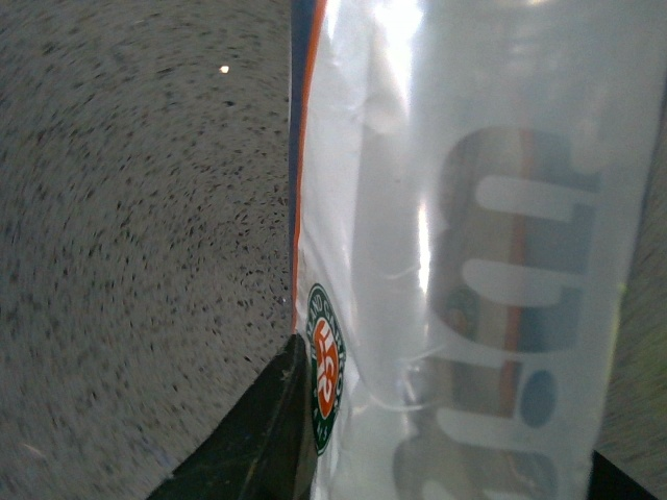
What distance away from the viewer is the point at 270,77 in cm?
18.3

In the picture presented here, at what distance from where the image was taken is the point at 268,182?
17.6cm

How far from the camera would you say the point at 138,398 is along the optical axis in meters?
0.16

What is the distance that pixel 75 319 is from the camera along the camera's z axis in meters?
0.16

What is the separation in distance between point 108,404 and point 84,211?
0.248 ft

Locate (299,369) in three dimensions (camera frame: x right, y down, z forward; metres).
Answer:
(-0.007, 0.023, 0.085)

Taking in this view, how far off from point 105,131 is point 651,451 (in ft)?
0.89

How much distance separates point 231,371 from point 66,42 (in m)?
0.15

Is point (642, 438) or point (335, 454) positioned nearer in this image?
point (335, 454)

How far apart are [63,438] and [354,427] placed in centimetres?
13.8

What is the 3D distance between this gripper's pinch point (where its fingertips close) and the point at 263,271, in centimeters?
8.1

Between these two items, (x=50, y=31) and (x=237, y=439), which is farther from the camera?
(x=50, y=31)

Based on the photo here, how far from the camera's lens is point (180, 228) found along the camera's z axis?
169 millimetres

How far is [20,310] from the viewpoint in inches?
6.11

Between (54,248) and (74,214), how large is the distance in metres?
0.01

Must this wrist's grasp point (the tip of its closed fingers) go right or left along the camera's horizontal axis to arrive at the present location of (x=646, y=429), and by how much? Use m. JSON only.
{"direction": "right", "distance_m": 0.131}

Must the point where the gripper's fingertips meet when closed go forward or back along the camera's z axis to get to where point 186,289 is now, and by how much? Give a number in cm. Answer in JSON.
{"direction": "forward", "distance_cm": 6.5}

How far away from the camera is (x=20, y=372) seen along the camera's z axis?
153 mm

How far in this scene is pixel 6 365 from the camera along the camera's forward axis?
0.15 meters

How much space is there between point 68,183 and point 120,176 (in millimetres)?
20

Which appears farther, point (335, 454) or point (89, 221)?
point (89, 221)

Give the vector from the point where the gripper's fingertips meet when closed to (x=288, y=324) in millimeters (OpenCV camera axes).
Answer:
(-27, 6, 69)

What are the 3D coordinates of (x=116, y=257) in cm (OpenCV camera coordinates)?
(-8.6, 0.1, 16.3)

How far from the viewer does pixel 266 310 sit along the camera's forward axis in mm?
169

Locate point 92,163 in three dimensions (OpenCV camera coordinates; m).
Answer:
(-0.098, -0.037, 0.167)
